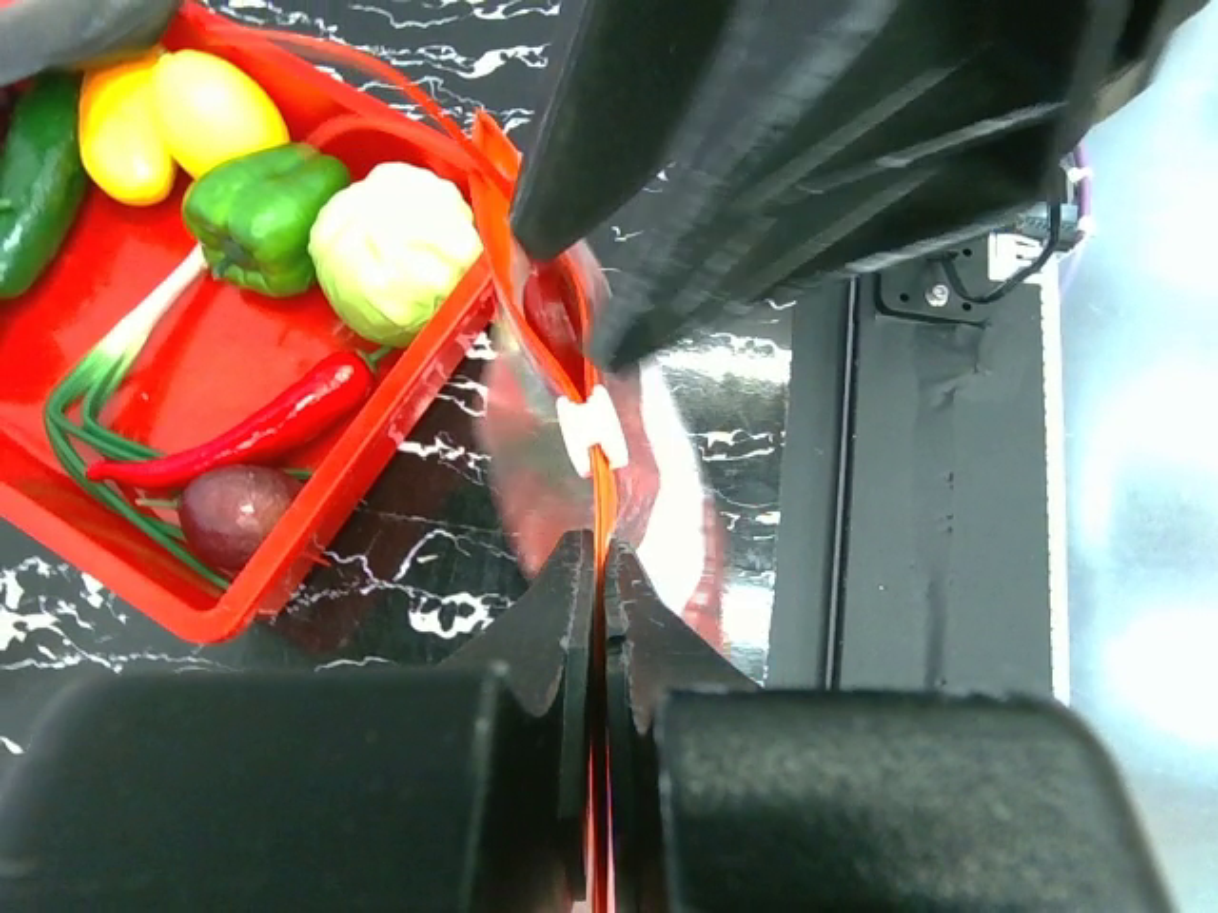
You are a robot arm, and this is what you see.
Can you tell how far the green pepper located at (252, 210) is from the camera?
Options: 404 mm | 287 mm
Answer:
404 mm
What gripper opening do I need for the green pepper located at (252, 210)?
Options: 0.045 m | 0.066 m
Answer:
0.066 m
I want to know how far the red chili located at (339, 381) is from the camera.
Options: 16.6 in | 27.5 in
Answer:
16.6 in
